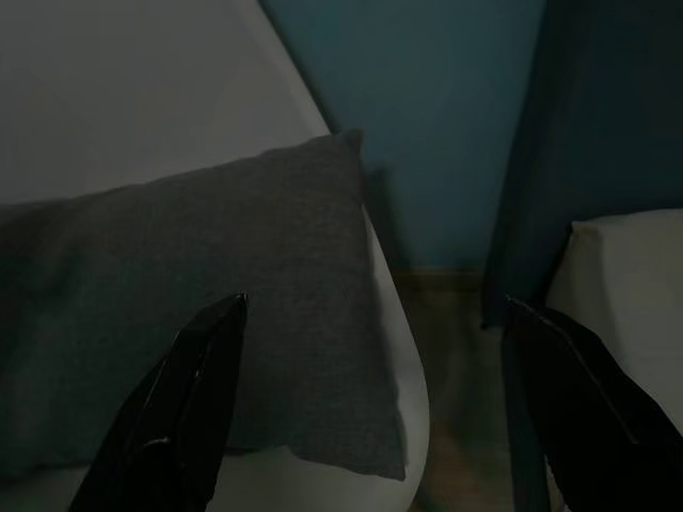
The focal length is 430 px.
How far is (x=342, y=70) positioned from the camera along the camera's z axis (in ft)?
1.476

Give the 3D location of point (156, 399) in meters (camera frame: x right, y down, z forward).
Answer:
(-0.031, 0.025, 0.071)

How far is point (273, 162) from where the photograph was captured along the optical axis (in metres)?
0.385

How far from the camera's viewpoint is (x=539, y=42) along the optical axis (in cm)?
40.7

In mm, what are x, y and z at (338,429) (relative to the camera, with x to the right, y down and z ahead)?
(-2, 126, 303)

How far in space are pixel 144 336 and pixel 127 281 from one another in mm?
48

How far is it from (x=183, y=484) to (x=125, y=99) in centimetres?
40.1

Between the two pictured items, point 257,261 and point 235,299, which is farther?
point 257,261

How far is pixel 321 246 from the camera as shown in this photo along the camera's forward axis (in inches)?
13.24

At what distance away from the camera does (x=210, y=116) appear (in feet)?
1.325

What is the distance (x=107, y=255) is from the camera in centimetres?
34.8

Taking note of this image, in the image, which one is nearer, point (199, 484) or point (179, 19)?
point (199, 484)

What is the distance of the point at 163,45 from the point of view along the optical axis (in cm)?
36.4

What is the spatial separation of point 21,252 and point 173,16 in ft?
0.783

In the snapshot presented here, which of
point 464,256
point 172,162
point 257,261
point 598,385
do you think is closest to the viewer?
point 598,385

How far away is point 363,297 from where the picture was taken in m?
0.338

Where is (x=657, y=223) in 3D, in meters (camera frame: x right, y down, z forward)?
(0.315, -0.027, 0.428)

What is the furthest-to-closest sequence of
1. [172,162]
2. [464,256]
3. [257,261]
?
[464,256]
[172,162]
[257,261]

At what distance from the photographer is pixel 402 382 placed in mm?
336

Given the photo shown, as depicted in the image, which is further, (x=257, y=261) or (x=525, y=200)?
(x=525, y=200)

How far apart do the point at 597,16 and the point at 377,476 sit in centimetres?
36.5

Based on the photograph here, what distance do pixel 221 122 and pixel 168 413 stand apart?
37.9 cm

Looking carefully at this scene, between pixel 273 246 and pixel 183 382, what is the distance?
0.263 meters
